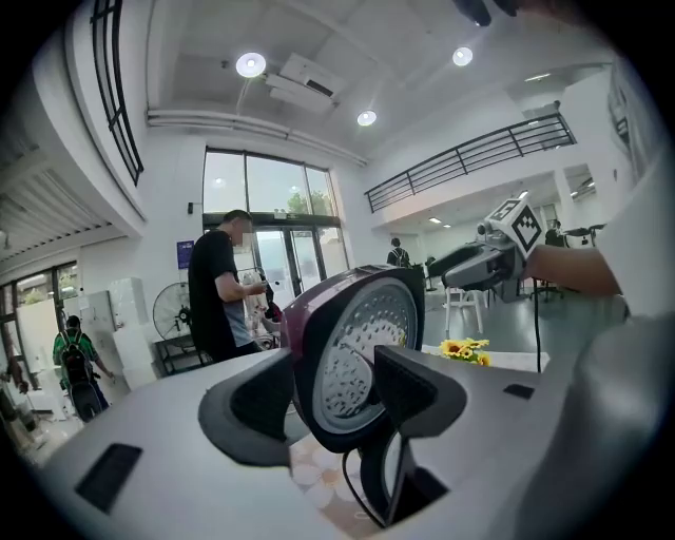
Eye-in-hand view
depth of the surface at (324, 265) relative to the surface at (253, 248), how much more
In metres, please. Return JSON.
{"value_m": 1.11}

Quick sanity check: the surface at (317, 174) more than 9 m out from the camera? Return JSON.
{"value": false}

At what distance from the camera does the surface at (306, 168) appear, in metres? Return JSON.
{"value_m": 4.23}

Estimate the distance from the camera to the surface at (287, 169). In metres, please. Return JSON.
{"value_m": 3.83}

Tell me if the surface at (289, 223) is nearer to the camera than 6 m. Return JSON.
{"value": true}

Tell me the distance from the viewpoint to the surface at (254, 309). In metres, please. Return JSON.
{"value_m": 2.41}

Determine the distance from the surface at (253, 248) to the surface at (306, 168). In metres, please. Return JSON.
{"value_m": 2.96}

